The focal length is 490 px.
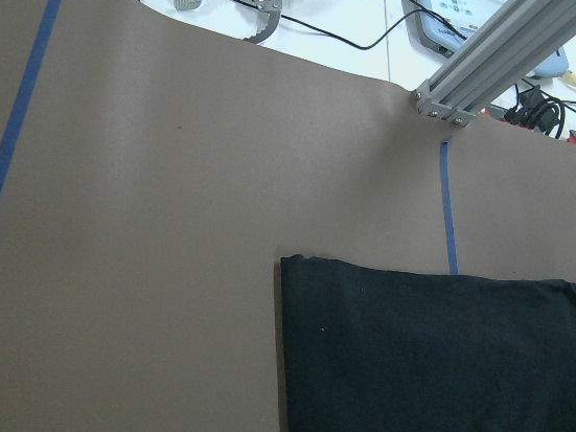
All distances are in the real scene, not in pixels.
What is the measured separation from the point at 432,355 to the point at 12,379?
1.055ft

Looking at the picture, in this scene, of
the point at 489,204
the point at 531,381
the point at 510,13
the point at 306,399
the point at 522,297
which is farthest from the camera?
the point at 489,204

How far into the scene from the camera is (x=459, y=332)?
443 millimetres

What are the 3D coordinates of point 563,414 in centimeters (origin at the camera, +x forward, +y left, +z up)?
(44.8, -25.9, -18.7)

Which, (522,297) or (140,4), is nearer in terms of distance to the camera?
(140,4)

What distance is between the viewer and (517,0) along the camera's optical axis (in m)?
0.40

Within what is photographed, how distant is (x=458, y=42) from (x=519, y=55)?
314mm

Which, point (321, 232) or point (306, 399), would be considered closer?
point (306, 399)

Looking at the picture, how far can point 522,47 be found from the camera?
1.421ft

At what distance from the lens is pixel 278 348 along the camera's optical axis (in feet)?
1.26

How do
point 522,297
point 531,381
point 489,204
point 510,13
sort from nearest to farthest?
point 510,13
point 531,381
point 522,297
point 489,204

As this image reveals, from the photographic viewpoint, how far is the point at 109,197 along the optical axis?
37.8 centimetres

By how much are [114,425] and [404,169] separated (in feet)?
1.14

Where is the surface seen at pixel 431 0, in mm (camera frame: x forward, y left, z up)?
(751, -223, 335)

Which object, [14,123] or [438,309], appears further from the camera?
[438,309]

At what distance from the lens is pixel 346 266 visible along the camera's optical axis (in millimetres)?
427

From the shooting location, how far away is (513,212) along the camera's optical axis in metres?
0.53

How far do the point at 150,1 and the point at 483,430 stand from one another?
1.915 ft

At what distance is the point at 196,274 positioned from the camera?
0.38 metres

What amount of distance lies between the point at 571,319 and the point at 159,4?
0.59m

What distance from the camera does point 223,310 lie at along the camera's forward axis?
378mm

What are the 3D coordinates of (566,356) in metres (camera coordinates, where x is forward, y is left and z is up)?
(0.475, -0.276, -0.139)

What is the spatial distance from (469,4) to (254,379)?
0.70 m
